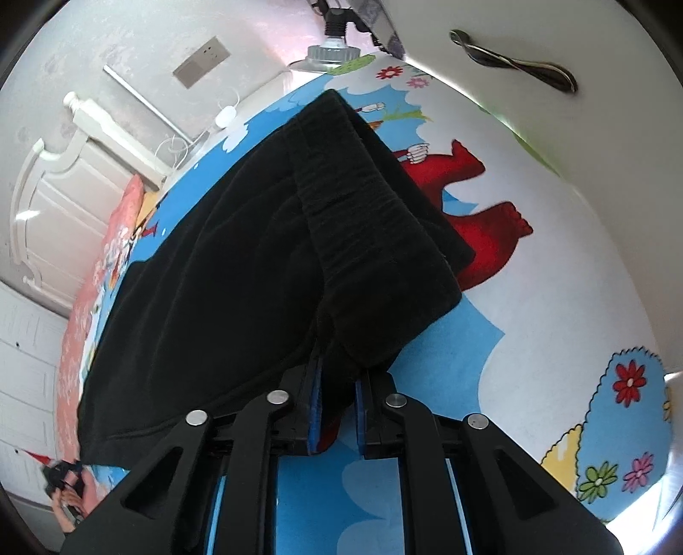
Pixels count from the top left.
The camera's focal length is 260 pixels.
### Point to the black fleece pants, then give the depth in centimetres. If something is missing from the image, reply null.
(256, 256), 15.4 centimeters

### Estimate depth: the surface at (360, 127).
16.4 centimeters

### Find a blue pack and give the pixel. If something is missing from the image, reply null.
null

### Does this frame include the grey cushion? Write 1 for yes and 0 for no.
0

